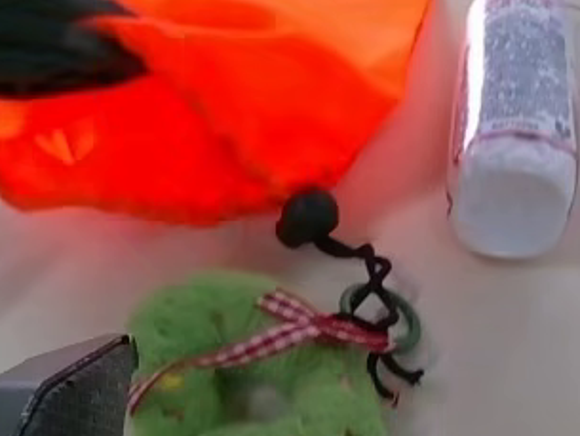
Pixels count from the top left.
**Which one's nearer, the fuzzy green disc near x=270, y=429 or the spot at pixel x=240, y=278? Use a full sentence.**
Weighing the fuzzy green disc near x=270, y=429 against the spot at pixel x=240, y=278 for camera distance, the nearer is the fuzzy green disc near x=270, y=429.

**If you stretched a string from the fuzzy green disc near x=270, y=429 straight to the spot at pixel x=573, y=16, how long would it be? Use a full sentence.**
The distance separating the fuzzy green disc near x=270, y=429 and the spot at pixel x=573, y=16 is roughly 237 mm.

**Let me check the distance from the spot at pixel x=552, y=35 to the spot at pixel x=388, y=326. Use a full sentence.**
In the real scene, the spot at pixel x=552, y=35 and the spot at pixel x=388, y=326 are separated by 114 mm, point to point.

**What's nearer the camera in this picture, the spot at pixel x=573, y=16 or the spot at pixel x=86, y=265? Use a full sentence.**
Comparing how far the spot at pixel x=573, y=16 and the spot at pixel x=86, y=265 are from the camera, the nearer is the spot at pixel x=86, y=265.

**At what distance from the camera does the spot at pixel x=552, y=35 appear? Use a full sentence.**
The photo places the spot at pixel x=552, y=35 at a depth of 239 mm.

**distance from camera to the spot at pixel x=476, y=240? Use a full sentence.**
The range from the camera to the spot at pixel x=476, y=240 is 210 mm.

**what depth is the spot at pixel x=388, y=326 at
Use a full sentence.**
Along the camera's viewing axis, the spot at pixel x=388, y=326 is 188 mm out.

